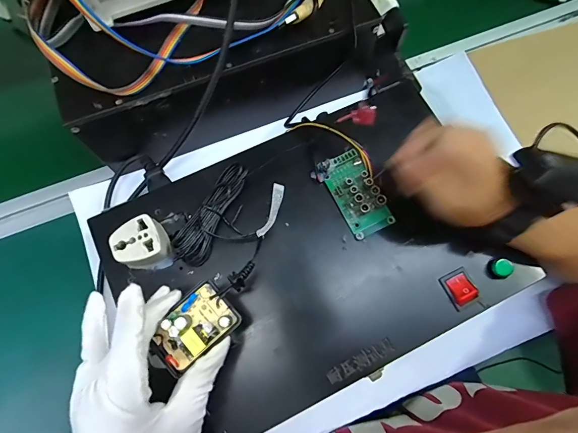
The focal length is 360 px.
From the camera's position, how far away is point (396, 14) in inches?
16.33

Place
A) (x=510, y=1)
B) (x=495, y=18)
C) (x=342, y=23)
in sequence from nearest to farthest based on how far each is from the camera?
(x=342, y=23) < (x=510, y=1) < (x=495, y=18)

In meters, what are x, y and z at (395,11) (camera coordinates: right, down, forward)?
(0.123, -0.237, 0.414)

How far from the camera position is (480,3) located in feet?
1.762

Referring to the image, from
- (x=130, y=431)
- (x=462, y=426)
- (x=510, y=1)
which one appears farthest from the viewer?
(x=510, y=1)

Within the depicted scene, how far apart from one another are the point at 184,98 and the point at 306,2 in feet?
0.454

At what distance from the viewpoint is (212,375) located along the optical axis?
0.242 meters

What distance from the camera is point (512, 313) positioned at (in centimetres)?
34.7

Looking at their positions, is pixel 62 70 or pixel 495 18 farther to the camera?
pixel 495 18

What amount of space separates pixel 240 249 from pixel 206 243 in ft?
0.106

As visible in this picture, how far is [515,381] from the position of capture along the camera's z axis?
635mm

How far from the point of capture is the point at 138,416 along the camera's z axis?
7.77 inches

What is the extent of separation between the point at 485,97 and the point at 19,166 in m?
1.204

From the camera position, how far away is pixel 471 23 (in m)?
0.592

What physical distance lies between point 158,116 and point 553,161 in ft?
1.051

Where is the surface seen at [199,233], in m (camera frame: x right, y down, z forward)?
(-0.075, 0.014, 0.300)

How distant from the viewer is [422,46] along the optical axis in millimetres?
740

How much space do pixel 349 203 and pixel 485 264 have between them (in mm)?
129

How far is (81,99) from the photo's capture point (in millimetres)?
303

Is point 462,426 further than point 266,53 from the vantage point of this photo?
No

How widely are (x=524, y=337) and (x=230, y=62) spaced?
37.3 cm

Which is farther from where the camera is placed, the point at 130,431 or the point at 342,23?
the point at 342,23

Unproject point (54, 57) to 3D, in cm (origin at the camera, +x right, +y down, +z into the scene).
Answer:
(-19.6, -13.3, 29.9)
